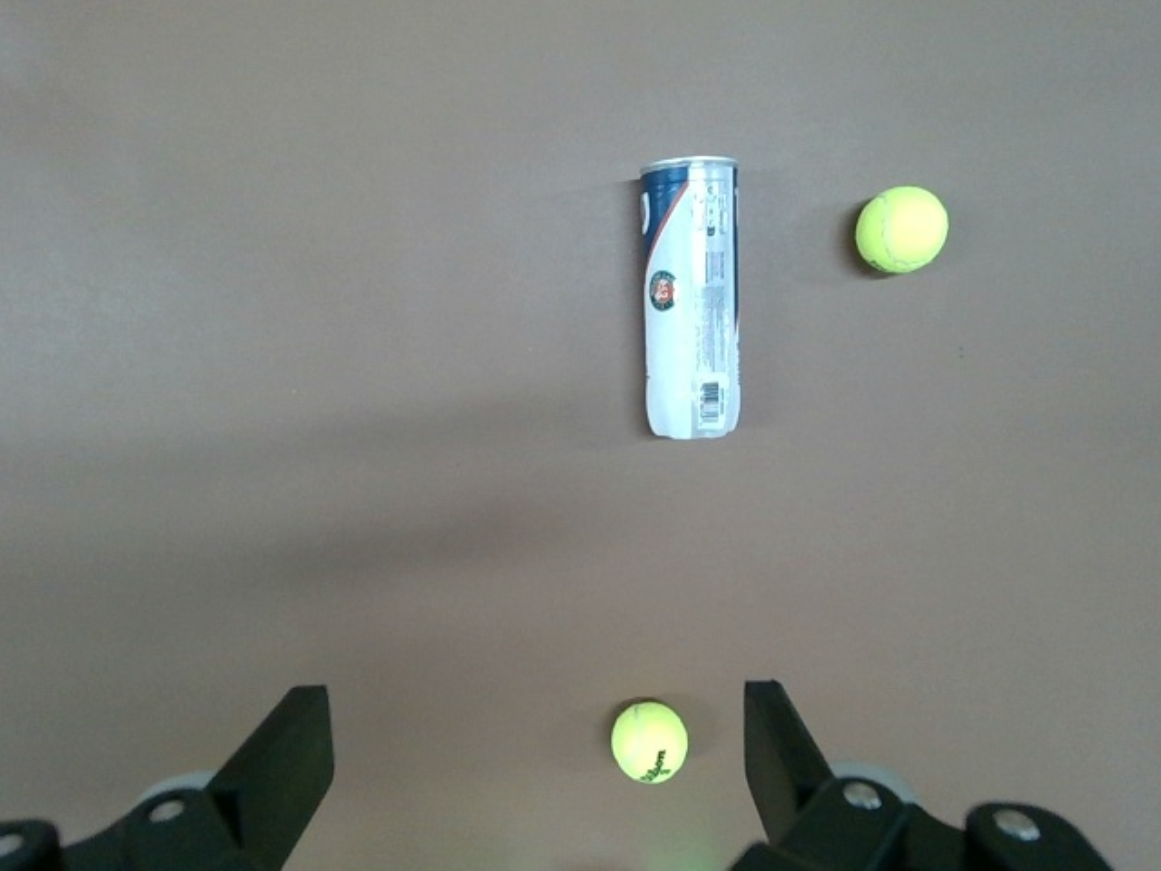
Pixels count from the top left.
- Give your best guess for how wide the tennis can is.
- 7.1 cm
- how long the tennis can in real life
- 20.8 cm
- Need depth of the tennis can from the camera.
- 53.0 cm
